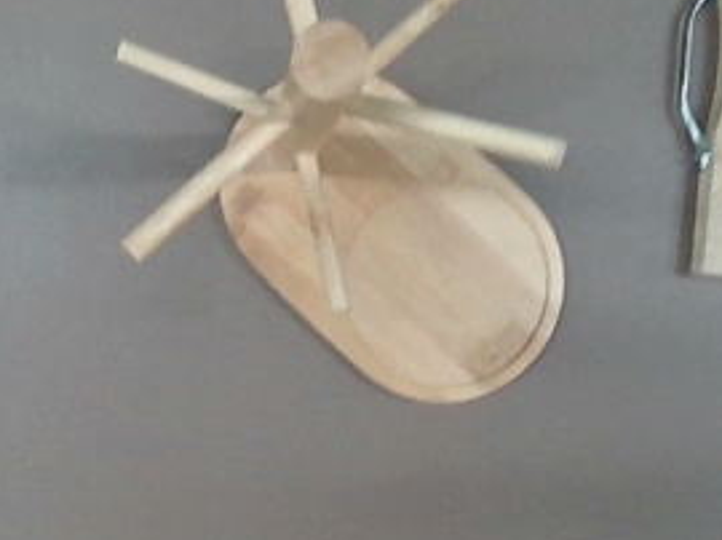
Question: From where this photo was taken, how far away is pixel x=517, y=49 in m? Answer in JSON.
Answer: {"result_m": 0.624}

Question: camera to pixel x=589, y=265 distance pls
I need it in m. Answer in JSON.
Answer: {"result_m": 0.629}

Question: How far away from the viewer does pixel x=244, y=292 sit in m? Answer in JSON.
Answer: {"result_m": 0.609}

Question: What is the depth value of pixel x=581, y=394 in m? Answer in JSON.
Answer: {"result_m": 0.630}

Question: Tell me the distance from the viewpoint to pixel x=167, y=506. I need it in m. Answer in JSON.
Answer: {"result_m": 0.605}

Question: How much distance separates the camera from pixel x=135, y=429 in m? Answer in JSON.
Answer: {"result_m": 0.602}

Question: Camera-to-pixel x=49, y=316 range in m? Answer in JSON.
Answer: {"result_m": 0.597}

